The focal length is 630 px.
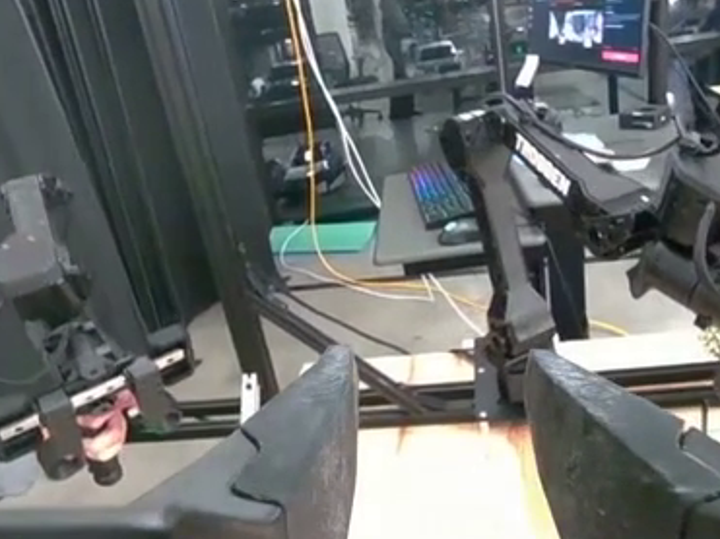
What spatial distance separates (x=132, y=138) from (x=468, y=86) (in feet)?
6.335

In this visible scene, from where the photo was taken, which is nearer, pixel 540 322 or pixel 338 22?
pixel 540 322

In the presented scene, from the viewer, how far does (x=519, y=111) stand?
2.250 feet

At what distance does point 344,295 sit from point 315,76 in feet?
4.325

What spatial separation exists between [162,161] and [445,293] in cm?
147.2

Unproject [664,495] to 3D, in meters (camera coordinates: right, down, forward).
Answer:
(0.030, 0.023, 0.061)

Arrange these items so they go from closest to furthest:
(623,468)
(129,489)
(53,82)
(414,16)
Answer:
(623,468) < (129,489) < (53,82) < (414,16)

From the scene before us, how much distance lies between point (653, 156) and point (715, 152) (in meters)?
0.918

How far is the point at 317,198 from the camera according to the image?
155.09 inches

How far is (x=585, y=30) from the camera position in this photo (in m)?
1.291

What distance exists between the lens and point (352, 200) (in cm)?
393.0

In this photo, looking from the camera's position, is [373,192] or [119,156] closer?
[119,156]

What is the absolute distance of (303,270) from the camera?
359.2cm

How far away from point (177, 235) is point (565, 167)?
2.743m

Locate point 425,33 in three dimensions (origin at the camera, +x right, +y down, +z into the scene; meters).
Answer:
(0.390, -1.380, 3.644)

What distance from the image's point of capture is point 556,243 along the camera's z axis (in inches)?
49.93

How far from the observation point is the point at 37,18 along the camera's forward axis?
253.1 cm

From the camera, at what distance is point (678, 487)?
60 millimetres

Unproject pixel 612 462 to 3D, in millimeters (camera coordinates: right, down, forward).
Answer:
(30, 23, 72)

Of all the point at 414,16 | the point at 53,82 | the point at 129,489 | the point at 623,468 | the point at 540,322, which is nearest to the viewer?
the point at 623,468

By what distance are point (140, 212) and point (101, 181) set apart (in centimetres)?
23.5

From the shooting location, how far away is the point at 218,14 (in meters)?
3.569
